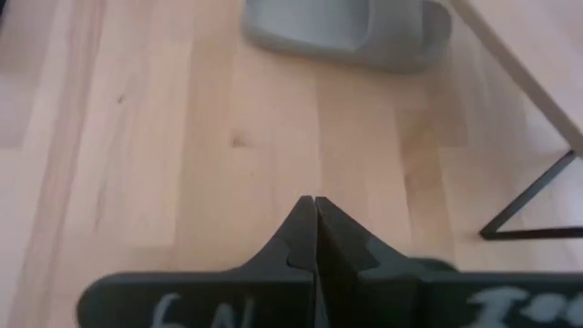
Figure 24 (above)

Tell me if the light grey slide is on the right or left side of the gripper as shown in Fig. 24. right
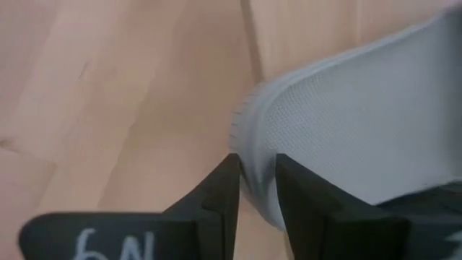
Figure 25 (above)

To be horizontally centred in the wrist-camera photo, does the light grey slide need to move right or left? left
